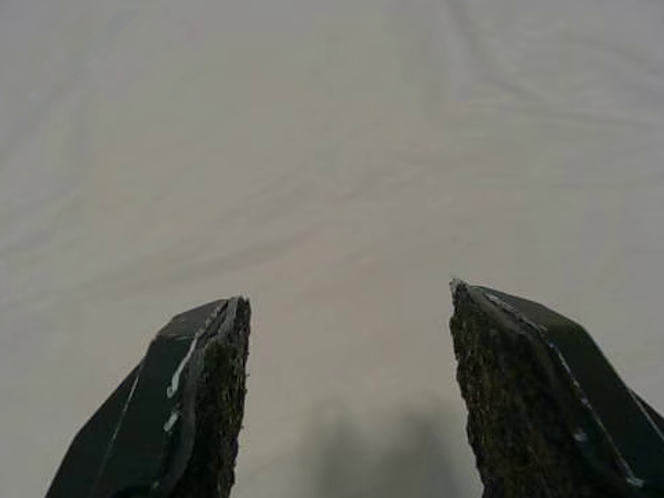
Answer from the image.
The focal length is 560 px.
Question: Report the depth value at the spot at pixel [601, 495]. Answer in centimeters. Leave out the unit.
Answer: 6.2

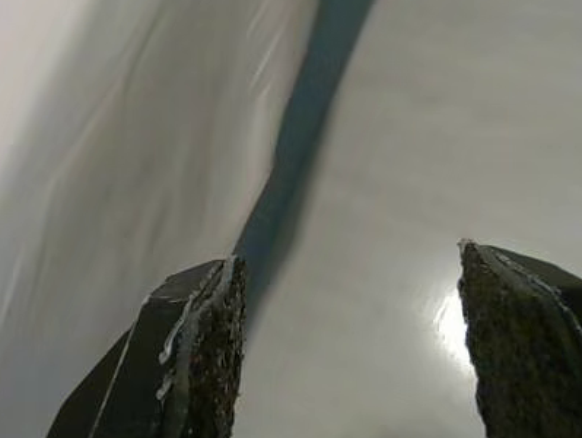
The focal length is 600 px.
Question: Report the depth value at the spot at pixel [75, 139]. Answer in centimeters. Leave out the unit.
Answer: 35.0

